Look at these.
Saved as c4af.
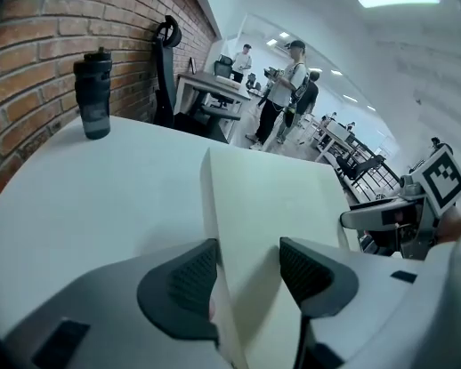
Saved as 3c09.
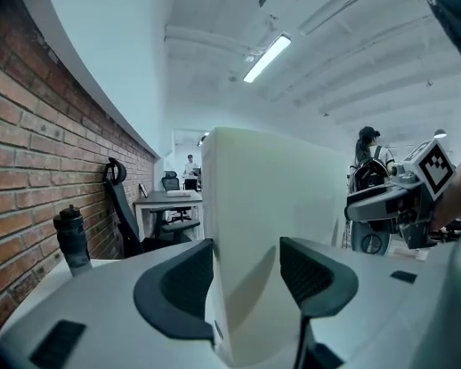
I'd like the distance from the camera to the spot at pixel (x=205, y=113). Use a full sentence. Seen from the camera, the spot at pixel (x=205, y=113) lies at a depth of 114.9 in.
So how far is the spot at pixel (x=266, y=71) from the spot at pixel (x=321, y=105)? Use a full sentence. The actual distance between the spot at pixel (x=266, y=71) and the spot at pixel (x=321, y=105) is close to 91.0 in.
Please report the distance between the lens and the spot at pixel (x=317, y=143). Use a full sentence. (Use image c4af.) From where the picture was taken, the spot at pixel (x=317, y=143) is about 136.0 in away.
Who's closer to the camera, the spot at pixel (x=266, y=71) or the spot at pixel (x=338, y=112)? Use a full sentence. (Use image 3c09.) Of the spot at pixel (x=266, y=71) and the spot at pixel (x=338, y=112), the shallower in depth is the spot at pixel (x=266, y=71).
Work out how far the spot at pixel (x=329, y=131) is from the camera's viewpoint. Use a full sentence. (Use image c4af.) In camera coordinates, the spot at pixel (x=329, y=131) has a depth of 96.1 in.
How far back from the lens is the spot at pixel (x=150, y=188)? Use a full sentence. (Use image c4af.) Measured from the camera, the spot at pixel (x=150, y=188) is 9.8 in away.
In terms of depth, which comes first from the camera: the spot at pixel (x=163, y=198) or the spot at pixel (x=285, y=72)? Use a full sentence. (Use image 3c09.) Between the spot at pixel (x=163, y=198) and the spot at pixel (x=285, y=72), the one more in the foreground is the spot at pixel (x=163, y=198).
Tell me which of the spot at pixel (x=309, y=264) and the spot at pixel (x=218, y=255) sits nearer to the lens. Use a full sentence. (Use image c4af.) Between the spot at pixel (x=218, y=255) and the spot at pixel (x=309, y=264), the nearer to the camera turns out to be the spot at pixel (x=309, y=264).
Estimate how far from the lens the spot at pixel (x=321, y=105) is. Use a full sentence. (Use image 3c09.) The estimated depth of the spot at pixel (x=321, y=105) from the camera is 126.5 in.
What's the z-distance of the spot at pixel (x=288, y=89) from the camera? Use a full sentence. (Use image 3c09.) The spot at pixel (x=288, y=89) appears at a camera distance of 109.4 in.
